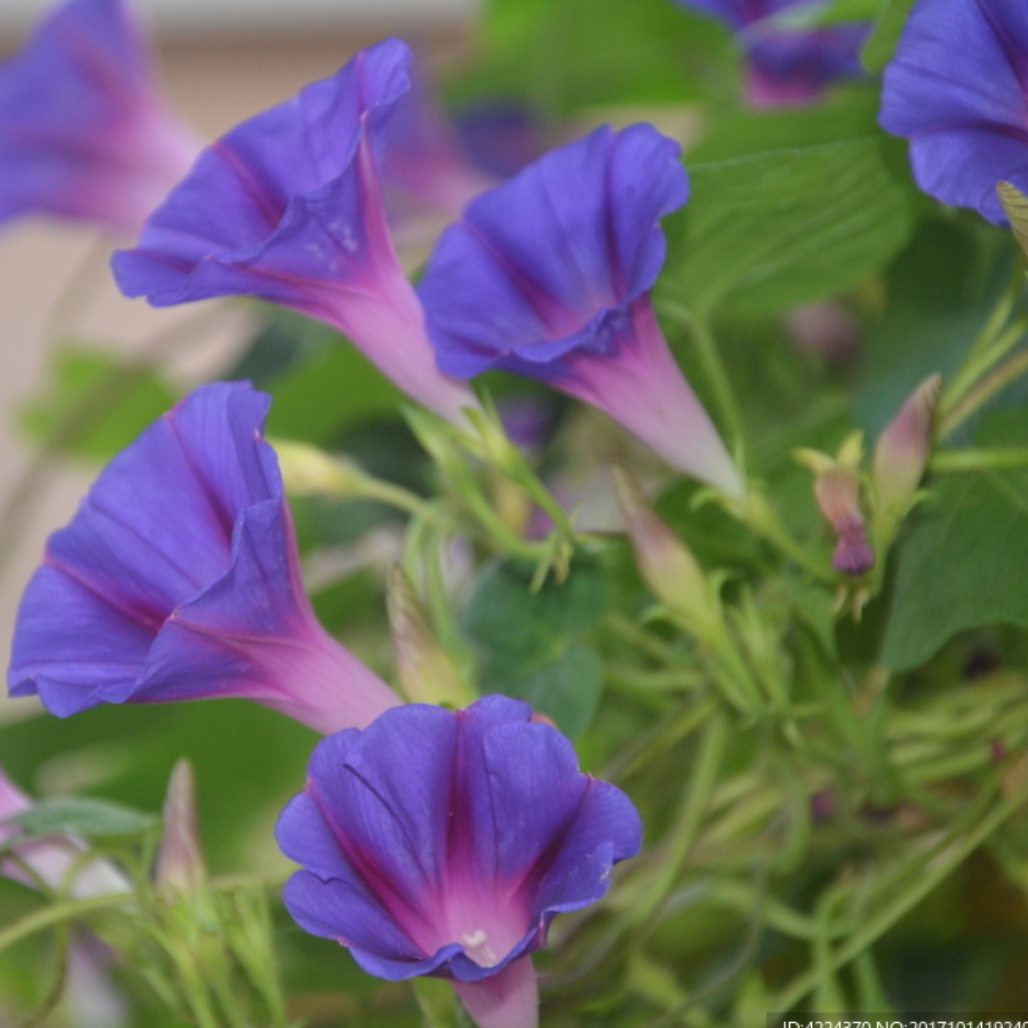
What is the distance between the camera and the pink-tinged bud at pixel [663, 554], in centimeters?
approximately 31.8 centimeters
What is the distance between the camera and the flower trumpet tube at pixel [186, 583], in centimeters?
approximately 30.9 centimeters
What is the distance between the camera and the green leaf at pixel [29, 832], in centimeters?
approximately 32.9 centimeters
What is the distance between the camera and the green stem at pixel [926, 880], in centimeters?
approximately 34.1 centimeters
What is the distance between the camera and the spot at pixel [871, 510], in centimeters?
approximately 31.4 centimeters
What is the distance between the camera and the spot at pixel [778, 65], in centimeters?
approximately 40.7 centimeters
